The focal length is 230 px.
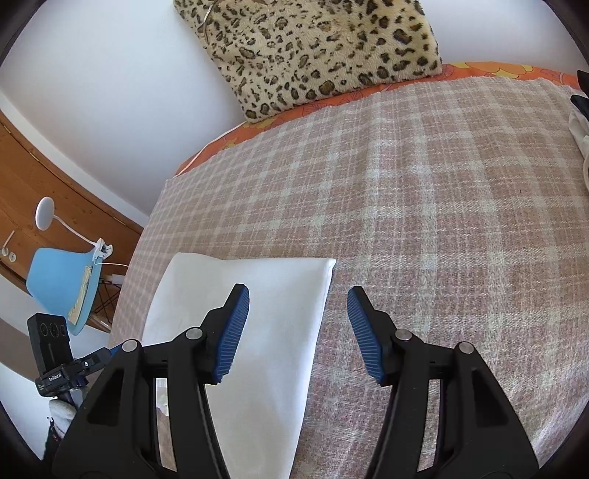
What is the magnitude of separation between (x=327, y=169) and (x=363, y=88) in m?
0.167

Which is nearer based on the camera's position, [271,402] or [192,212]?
[271,402]

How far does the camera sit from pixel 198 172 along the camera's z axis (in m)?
0.445

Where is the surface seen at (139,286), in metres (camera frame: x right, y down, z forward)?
(-0.318, 0.110, 0.374)

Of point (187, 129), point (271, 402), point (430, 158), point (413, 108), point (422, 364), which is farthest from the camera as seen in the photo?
point (187, 129)

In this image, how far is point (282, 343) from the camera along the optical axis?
0.483 feet

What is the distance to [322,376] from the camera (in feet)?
0.425

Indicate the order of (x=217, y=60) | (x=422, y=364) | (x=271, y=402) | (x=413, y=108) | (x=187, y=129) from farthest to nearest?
(x=187, y=129), (x=217, y=60), (x=413, y=108), (x=271, y=402), (x=422, y=364)

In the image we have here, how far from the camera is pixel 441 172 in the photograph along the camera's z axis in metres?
0.149

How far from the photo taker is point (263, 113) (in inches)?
14.73

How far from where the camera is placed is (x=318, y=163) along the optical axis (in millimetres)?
234

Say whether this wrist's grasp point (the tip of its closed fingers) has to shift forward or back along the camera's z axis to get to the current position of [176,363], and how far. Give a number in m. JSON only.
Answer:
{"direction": "back", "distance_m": 0.071}

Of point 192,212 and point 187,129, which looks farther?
point 187,129

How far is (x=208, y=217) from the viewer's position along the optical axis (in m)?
0.310

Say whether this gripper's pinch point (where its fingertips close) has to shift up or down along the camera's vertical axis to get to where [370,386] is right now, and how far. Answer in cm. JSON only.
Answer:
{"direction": "down", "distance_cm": 5.8}

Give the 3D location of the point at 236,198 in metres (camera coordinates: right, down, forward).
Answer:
(-0.077, -0.044, 0.289)

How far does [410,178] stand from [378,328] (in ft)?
0.425

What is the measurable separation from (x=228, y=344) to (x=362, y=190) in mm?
154

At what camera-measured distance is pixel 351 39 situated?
0.224 metres

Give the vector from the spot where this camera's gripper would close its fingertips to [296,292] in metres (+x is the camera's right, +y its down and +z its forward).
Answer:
(0.000, 0.007, 0.031)

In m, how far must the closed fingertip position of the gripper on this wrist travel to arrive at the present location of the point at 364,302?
0.044

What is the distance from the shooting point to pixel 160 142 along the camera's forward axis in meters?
0.668

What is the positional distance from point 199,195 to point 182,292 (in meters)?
0.199

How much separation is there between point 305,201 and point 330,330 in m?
0.121

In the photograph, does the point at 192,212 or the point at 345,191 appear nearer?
the point at 345,191

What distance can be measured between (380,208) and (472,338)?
0.115 m

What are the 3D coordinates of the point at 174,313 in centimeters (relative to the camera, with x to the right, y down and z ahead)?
(-13.9, 9.3, 22.3)
